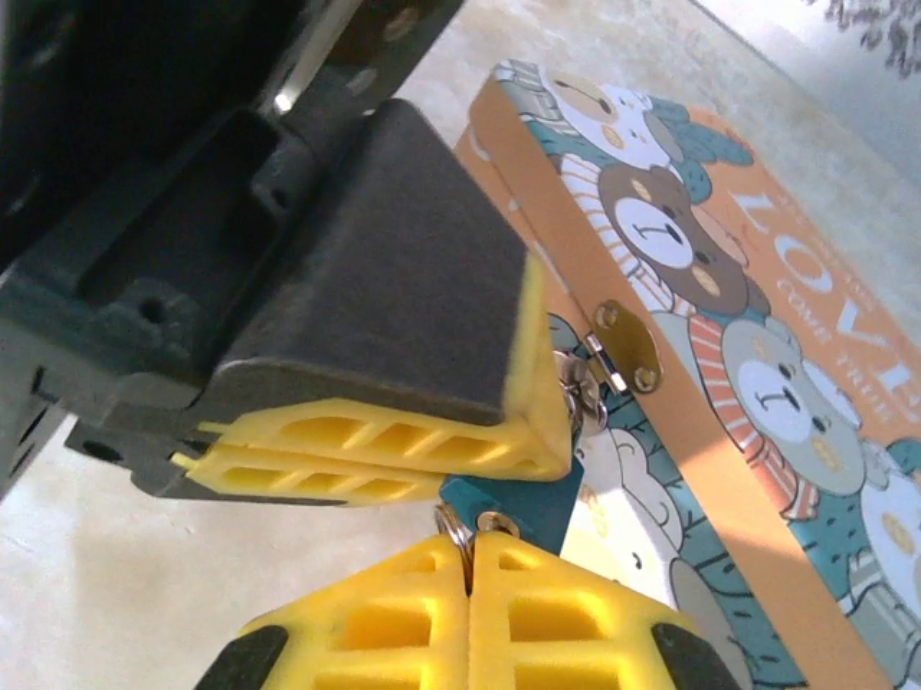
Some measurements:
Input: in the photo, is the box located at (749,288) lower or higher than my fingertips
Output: The box located at (749,288) is higher in the photo.
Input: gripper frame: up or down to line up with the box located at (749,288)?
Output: The gripper should go up.
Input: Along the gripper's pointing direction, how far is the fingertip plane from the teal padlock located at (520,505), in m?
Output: 0.01 metres.
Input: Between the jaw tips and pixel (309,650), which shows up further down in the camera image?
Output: In the camera image, pixel (309,650) appears further down.
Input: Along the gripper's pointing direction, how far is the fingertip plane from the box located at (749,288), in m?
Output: 0.08 metres.
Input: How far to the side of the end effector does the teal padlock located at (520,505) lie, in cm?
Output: Right 1 centimetre.
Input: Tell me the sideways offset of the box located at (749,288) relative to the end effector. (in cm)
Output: Right 8 centimetres.
